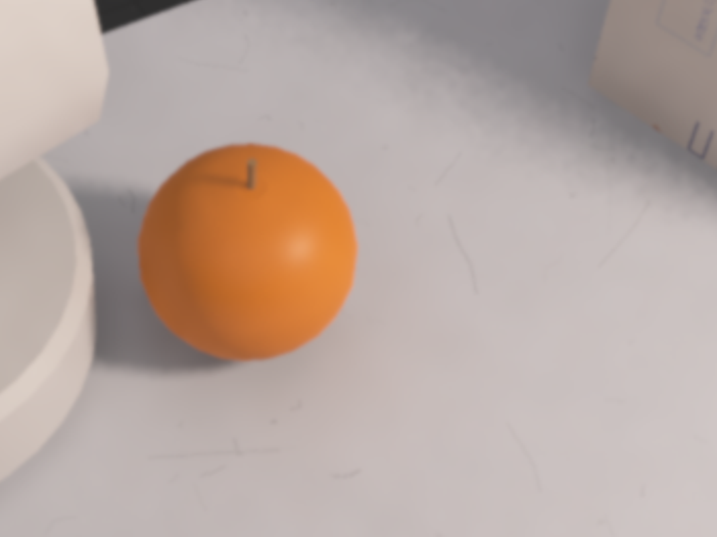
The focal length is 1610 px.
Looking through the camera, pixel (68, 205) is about 0.45 metres away.
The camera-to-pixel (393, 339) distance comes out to 0.48 metres.
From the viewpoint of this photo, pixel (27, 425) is 0.43 metres away.
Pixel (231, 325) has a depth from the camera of 0.43 metres.
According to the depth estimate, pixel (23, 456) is 0.44 metres from the camera.
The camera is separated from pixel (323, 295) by 0.44 metres.
